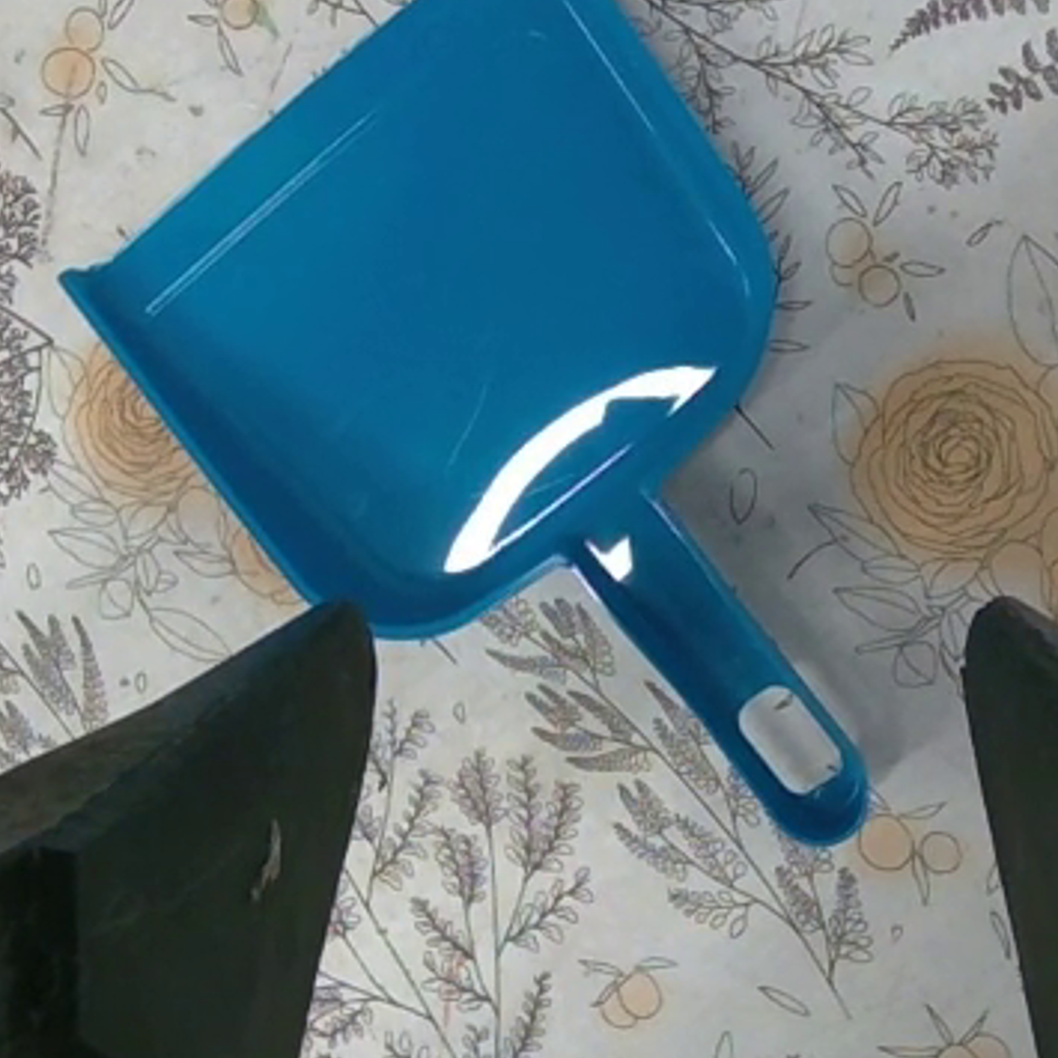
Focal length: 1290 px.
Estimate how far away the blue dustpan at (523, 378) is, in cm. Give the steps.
True span ≈ 18.7 cm
Endpoints: (303, 91), (861, 819)
Apparent span = sqrt((861 - 303)^2 + (819 - 91)^2) = 917 px
Distance from the camera = focal length * true span / apparent span = 1290 * 18.7 / 917 = 26.3 cm
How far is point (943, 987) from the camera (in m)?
0.256
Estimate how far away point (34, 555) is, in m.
0.286
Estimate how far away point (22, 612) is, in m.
0.286
